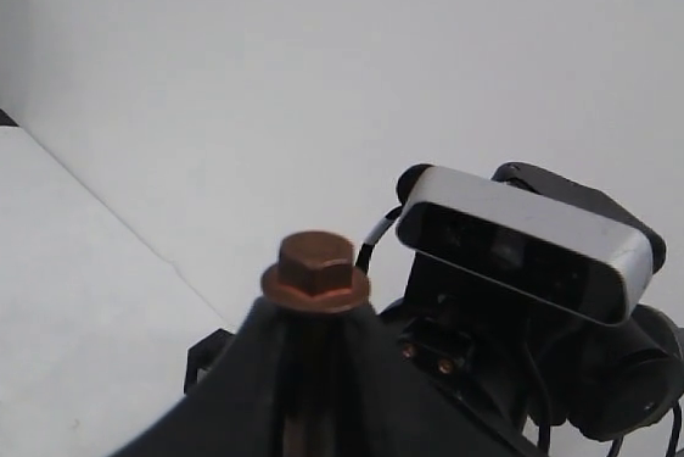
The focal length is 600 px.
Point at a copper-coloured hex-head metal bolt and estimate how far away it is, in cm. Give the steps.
Pixel: (315, 277)
Endpoints: (265, 272), (362, 272)
Size in the image = 362 - 265 = 97 px
Actual size ≈ 1.7 cm
Distance = focal length × actual size / size in the image = 600 × 1.7 / 97 = 10.5 cm
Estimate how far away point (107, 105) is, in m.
0.764
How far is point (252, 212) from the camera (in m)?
0.737
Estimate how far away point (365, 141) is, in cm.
68.0
